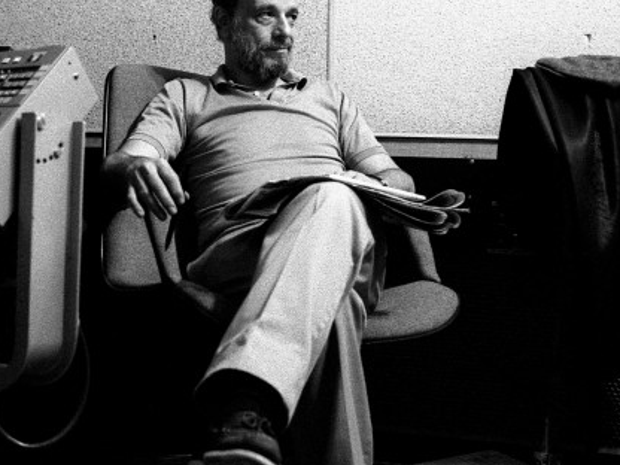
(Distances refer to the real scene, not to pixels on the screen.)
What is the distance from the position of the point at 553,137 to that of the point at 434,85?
45 cm

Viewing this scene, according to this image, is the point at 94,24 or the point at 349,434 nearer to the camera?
the point at 349,434

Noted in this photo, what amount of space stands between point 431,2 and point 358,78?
23 cm

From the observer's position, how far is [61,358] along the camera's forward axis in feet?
3.67

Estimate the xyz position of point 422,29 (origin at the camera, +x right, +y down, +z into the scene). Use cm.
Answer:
(25, -46, 196)

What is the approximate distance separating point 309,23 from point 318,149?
0.42 meters

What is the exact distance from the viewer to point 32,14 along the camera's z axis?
2085 millimetres

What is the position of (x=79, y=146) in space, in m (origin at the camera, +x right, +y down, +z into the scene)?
(-0.31, -0.12, 1.11)

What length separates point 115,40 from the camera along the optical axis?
80.9 inches

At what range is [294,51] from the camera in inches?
78.4

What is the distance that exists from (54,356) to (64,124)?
0.31 meters

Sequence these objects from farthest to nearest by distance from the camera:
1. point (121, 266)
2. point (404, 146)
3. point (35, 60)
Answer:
point (404, 146)
point (121, 266)
point (35, 60)

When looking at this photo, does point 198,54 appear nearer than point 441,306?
No

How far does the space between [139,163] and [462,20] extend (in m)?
0.96

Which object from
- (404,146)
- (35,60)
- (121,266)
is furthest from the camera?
(404,146)

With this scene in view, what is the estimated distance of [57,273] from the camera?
108 centimetres

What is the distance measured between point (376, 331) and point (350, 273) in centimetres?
20

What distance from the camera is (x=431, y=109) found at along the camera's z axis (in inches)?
77.5

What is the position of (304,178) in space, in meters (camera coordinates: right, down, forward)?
(-0.01, -0.08, 1.30)

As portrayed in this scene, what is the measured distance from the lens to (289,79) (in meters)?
1.89

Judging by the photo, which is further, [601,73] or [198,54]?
[198,54]

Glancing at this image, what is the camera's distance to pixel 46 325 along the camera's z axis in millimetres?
1069

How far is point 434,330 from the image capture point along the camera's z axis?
1.47 metres
